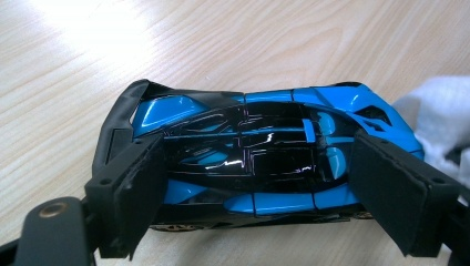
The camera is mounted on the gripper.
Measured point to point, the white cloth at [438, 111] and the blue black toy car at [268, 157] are 3.3 inches apart.
